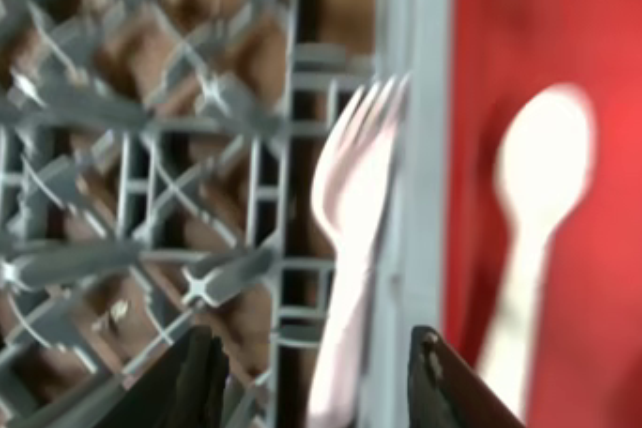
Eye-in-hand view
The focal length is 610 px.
If this photo were mirrored left-to-right, would the white fork at x=350, y=179 appear on the left or right of the white spoon at x=547, y=151?
Right.
If the camera had to face away from the white spoon at x=547, y=151, which way would it rotate, left or right?
Left.
